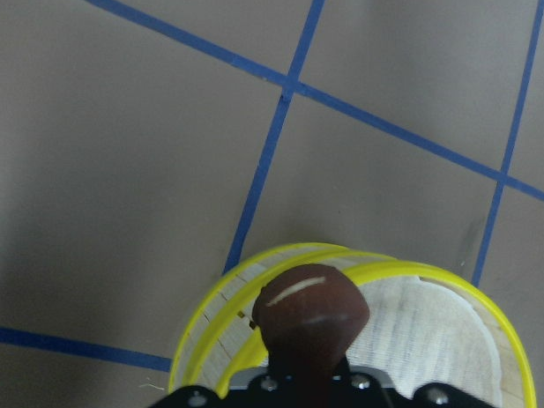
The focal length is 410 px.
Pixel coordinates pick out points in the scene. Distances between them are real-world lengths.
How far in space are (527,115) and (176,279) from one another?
37.9 cm

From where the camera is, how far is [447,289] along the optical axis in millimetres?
259

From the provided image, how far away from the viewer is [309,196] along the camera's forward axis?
0.334 meters

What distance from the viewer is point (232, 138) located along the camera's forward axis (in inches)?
12.21

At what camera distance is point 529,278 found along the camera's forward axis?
42.7 cm

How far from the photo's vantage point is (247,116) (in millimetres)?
314

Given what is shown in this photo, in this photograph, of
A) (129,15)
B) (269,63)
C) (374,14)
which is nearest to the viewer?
(129,15)

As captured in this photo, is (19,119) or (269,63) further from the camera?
(269,63)

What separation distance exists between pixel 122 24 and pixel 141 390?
260 mm

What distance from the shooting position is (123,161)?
0.936 feet

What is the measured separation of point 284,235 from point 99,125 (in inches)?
6.23

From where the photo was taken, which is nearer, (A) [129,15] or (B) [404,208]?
(A) [129,15]

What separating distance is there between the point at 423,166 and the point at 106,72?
0.901ft

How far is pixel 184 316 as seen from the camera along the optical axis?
0.992ft

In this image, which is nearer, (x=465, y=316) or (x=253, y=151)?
(x=465, y=316)

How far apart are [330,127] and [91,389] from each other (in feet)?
0.873

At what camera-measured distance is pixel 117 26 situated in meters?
0.279

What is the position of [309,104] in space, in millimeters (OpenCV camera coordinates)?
(31, -81, 331)

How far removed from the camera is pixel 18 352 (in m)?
0.268

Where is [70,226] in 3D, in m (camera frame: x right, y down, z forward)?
(-0.136, 0.016, 0.276)

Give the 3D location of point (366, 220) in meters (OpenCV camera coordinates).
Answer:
(0.082, 0.015, 0.354)

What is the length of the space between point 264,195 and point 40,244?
0.160m

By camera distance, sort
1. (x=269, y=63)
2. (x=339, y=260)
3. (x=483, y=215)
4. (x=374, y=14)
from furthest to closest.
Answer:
(x=483, y=215) → (x=374, y=14) → (x=269, y=63) → (x=339, y=260)
